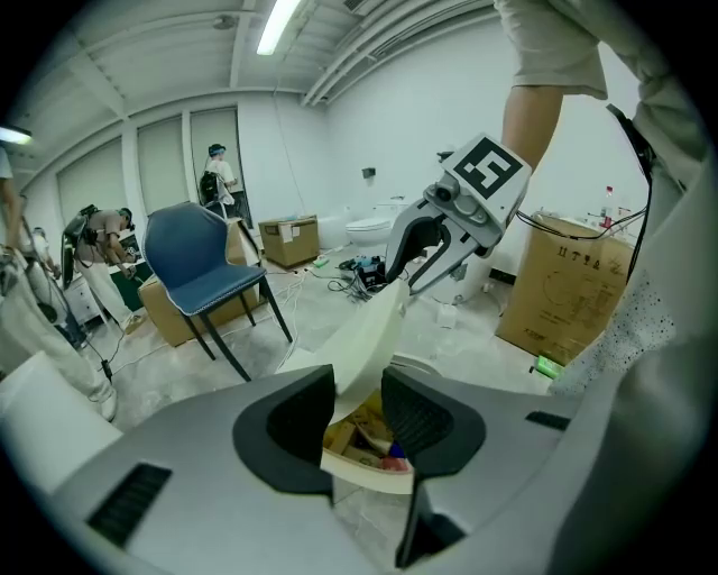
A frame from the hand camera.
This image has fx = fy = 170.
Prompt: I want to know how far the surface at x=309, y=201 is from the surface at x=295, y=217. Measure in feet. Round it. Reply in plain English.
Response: Roughly 4 ft in a straight line.

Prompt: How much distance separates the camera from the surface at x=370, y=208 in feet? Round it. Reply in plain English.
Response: The surface at x=370, y=208 sits about 8 ft away.

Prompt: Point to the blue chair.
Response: x=203, y=264

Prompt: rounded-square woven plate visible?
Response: Nope

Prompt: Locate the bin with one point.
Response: x=365, y=444

